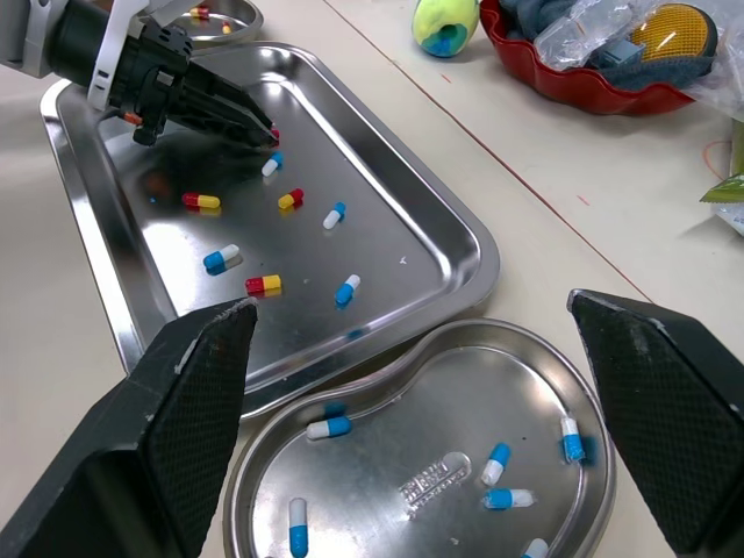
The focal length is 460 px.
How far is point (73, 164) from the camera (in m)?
0.273
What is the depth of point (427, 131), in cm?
36.8
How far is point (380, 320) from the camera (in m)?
0.253
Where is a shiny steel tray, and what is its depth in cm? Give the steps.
Position in the image: (422, 255)
Edge pixels: (93, 269), (420, 162)
Apparent size = √((420 - 93)² + (269 - 162)²) = 344 px
Real size ≈ 20.7 cm
Depth = focal length · real size / apparent size = 460 · 20.7 / 344 = 27.7 cm
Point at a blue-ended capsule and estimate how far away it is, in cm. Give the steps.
Position in the image: (230, 250)
Edge pixels: (205, 264), (237, 248)
Apparent size = √((237 - 205)² + (264 - 248)²) = 36 px
Real size ≈ 2.1 cm
Depth = focal length · real size / apparent size = 460 · 2.1 / 36 = 26.8 cm
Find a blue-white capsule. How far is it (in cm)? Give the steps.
Position in the image: (500, 456)
Edge pixels: (486, 484), (506, 444)
Apparent size = √((506 - 486)² + (484 - 444)²) = 45 px
Real size ≈ 2.1 cm
Depth = focal length · real size / apparent size = 460 · 2.1 / 45 = 21.5 cm
